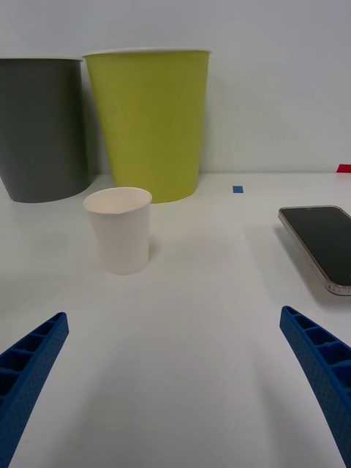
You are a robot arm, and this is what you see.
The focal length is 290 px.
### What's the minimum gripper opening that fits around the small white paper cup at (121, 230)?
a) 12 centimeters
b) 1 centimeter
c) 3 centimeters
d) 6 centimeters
d

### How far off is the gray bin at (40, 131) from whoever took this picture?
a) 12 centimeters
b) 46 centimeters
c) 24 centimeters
b

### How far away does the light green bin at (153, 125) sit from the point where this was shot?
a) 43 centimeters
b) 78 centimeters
a

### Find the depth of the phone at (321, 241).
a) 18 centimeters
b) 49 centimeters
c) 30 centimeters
c

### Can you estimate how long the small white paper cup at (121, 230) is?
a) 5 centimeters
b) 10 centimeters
b

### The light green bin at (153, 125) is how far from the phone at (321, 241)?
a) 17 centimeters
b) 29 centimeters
b

